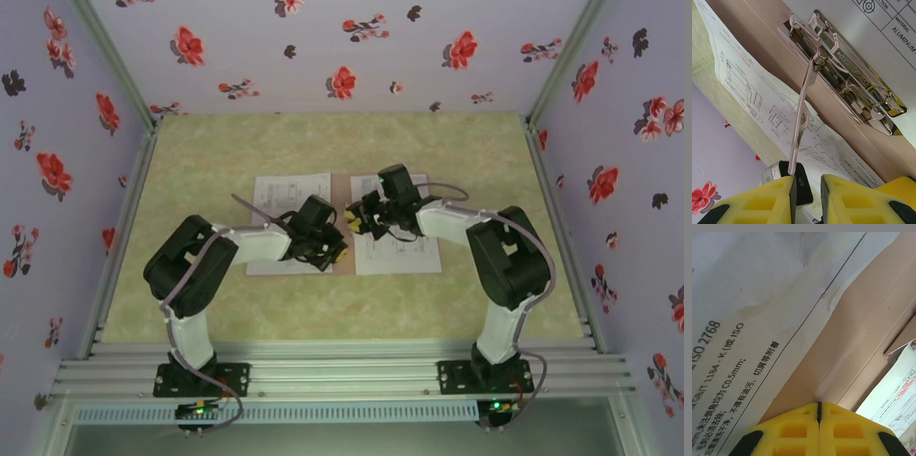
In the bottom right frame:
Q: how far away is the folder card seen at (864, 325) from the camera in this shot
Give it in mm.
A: 81 mm
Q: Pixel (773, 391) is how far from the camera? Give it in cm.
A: 7.2 cm
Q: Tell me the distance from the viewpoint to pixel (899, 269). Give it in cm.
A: 7.4 cm
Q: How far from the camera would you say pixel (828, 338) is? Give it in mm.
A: 73 mm
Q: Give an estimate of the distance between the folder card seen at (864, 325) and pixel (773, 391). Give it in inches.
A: 1.9 in
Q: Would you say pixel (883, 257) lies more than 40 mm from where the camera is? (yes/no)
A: yes
